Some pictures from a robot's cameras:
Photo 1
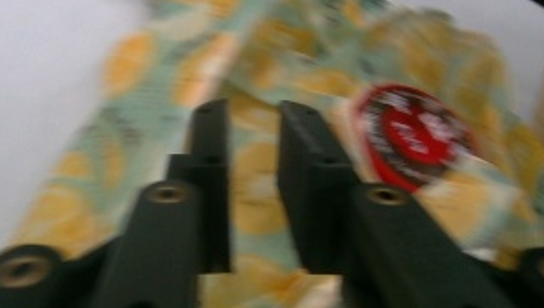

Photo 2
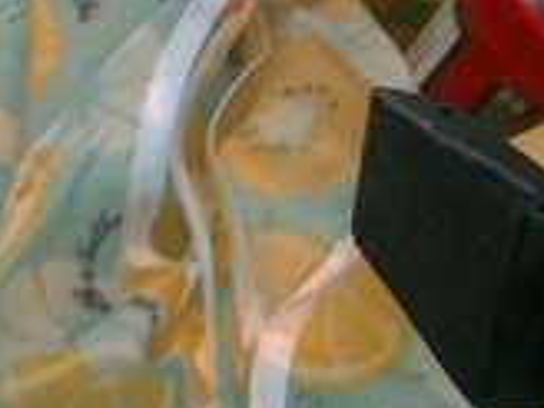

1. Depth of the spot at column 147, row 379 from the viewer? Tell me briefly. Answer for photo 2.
13.2 centimeters or so.
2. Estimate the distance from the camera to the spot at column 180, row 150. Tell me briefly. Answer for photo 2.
It's about 15.6 centimeters away.
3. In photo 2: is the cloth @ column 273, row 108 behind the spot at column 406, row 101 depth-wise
Yes.
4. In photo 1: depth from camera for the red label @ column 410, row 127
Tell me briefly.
Roughly 19.5 centimeters from the viewpoint.
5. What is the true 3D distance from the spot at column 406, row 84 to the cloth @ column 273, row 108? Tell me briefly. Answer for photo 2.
Roughly 3.7 centimeters in a straight line.
